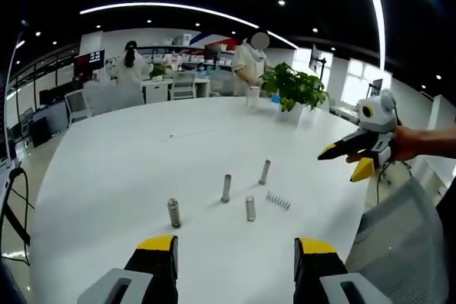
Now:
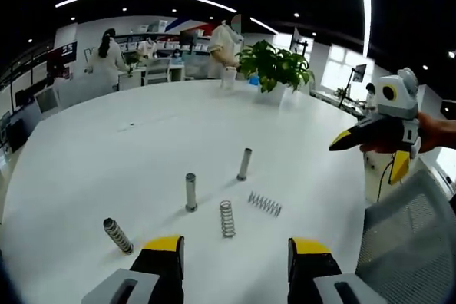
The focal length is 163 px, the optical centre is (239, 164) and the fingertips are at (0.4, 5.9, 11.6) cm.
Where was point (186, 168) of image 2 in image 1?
[220, 172]
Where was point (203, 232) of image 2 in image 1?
[232, 217]
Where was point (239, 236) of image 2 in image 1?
[259, 221]
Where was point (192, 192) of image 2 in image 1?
[227, 188]
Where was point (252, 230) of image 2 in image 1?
[268, 218]
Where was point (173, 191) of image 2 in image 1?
[209, 188]
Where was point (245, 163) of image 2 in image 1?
[265, 171]
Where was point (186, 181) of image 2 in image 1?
[225, 179]
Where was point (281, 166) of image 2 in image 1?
[294, 175]
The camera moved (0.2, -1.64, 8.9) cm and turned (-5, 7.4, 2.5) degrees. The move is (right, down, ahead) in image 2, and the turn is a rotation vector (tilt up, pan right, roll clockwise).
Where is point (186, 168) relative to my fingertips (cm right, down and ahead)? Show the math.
In image 1: (220, 172)
Lens distortion: too large to triangulate
Depth by eye ~ 27.7 cm
Right of the camera ~ -9.5 cm
Down from the camera ~ 0.7 cm
From the fingertips = (right, down, depth) - fingertips = (-9.5, 0.7, 27.7) - (0.4, 5.9, 11.6) = (-9.9, -5.2, 16.1) cm
Between the fingers? no
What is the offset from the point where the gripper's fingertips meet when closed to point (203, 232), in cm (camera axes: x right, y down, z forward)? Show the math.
In image 1: (232, 217)
Lens distortion: too large to triangulate
Depth by eye ~ 18.6 cm
Right of the camera ~ -4.6 cm
Down from the camera ~ 8.5 cm
From the fingertips = (right, down, depth) - fingertips = (-4.6, 8.5, 18.6) - (0.4, 5.9, 11.6) = (-5.0, 2.6, 7.0) cm
Between the fingers? no
